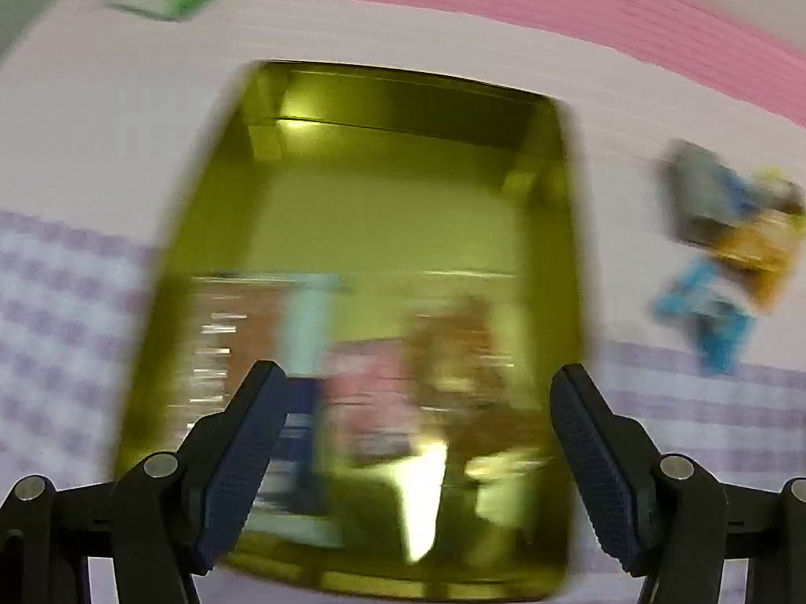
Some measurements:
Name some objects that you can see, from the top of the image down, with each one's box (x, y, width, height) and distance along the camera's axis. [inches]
- yellow metallic tray: [115, 63, 468, 539]; 10.4 in
- blue candy wrapper: [256, 377, 67, 138]; 6.7 in

